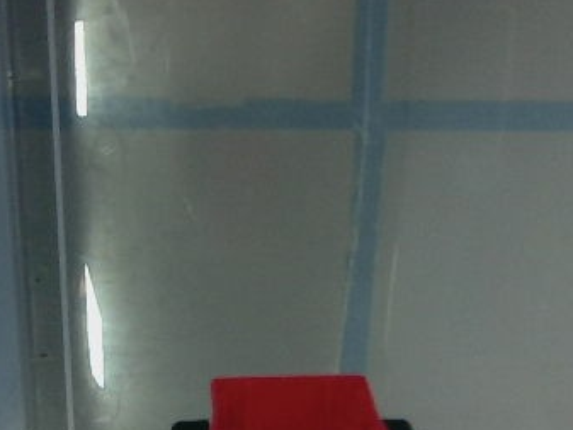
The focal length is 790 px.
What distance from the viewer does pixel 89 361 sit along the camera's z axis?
0.911ft

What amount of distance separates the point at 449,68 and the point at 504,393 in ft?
0.410

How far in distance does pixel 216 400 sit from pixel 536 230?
171 mm

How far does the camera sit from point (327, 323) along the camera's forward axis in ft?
0.935

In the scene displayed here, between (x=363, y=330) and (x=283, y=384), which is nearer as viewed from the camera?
(x=283, y=384)

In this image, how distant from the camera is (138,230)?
265mm

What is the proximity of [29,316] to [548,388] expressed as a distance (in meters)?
0.192

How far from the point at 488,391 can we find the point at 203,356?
10.8 cm

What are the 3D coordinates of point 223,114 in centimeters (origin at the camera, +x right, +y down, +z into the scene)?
(-2.1, -3.3, 25.7)

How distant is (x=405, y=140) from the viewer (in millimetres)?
268

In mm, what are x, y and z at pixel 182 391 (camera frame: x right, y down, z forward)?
(-38, 64, 286)

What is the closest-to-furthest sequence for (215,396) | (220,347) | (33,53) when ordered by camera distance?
1. (215,396)
2. (33,53)
3. (220,347)

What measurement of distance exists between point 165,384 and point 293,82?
11.7 cm

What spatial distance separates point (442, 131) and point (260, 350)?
0.100m

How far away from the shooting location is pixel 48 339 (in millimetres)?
273

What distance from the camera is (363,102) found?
262 mm

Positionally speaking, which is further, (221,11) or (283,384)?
(221,11)

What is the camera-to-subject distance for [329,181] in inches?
10.57

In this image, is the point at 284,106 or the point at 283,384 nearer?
the point at 283,384

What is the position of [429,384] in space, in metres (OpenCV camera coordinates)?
(0.052, 0.063, 0.298)

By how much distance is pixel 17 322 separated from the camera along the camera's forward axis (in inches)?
10.57

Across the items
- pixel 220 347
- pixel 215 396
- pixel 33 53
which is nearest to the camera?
pixel 215 396

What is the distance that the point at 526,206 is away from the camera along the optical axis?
11.07 inches
